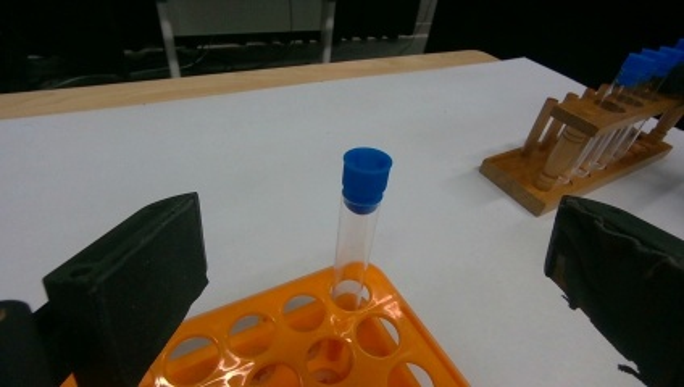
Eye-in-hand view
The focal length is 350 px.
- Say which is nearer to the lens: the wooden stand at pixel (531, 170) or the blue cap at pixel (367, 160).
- the blue cap
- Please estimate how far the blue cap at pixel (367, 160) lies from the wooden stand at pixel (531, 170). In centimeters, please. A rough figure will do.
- around 25 centimeters
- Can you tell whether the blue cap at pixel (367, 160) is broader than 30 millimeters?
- no
